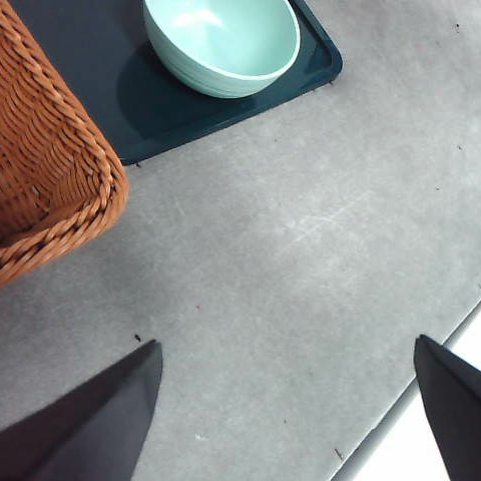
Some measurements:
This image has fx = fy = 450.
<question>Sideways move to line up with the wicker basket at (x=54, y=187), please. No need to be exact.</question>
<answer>left: 6 in</answer>
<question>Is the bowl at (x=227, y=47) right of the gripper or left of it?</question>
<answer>left</answer>
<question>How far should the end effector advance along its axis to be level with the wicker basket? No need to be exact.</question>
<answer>roughly 6 in</answer>
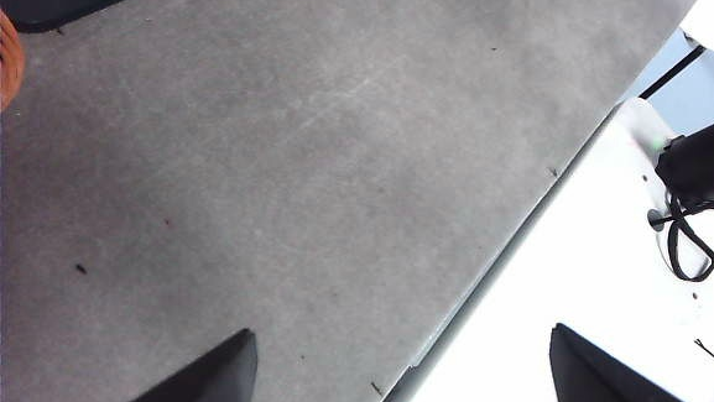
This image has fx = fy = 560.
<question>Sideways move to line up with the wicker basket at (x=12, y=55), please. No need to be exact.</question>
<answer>left: 6 in</answer>
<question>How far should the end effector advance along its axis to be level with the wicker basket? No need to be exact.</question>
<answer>roughly 4 in</answer>
